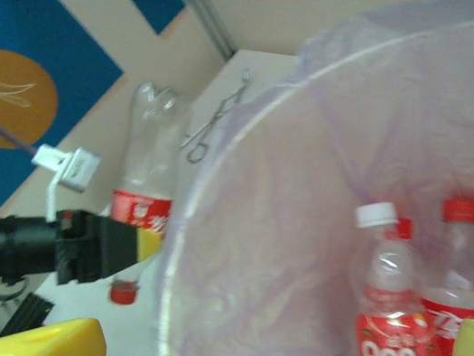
1. Sorting the image centre and the red-capped bottle at (456,282) by x descending, which comes first, the centre or the object?
The object.
2. Would a rightward sideways sweep of the gripper, in the camera's view, be the direction that could clip the Qoo bottle at (399,355)?
Yes.
3. To push the Qoo bottle at (399,355) off the nearer of the photo's left and right edges, which side of it do I poke, right or left?
Left.
4. If the picture loses rows of pixels from its top, does the red-capped bottle at (456,282) outlast the Qoo bottle at (399,355)?
No.
